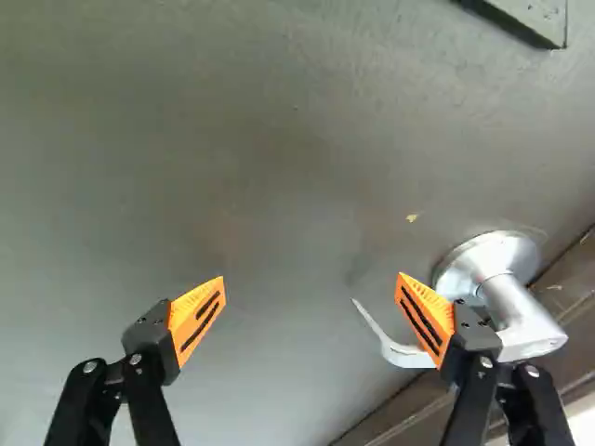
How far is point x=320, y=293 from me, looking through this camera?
Depth: 20.7 cm.

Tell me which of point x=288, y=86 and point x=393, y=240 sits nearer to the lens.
Point x=288, y=86 is closer.

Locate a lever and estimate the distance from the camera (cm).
x=528, y=336, 13.7 cm

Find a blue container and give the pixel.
This photo doesn't show any blue container.

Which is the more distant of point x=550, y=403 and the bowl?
This image doesn't seem to have a bowl in it.

